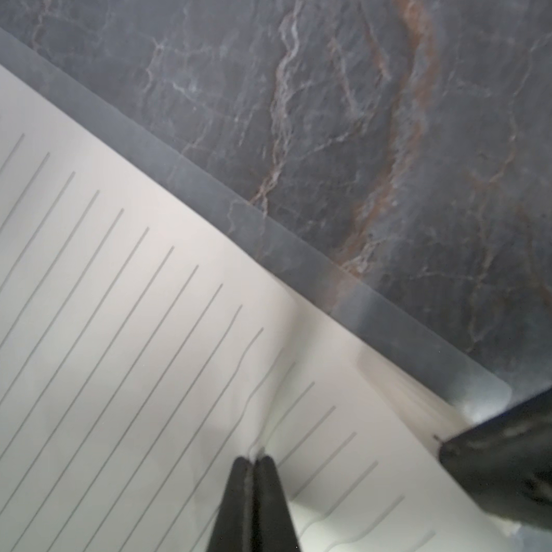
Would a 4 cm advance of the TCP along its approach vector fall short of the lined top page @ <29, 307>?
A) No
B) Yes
A
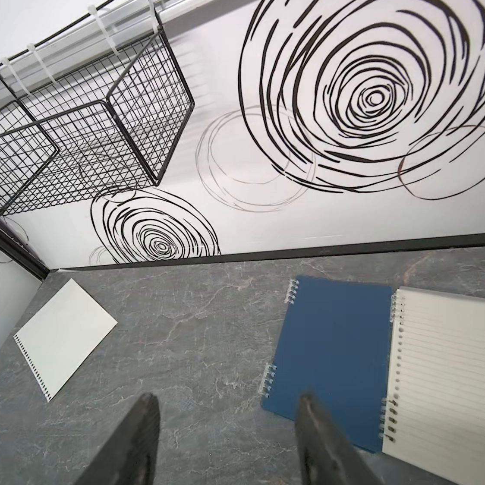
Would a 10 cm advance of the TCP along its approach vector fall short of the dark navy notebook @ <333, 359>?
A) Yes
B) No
A
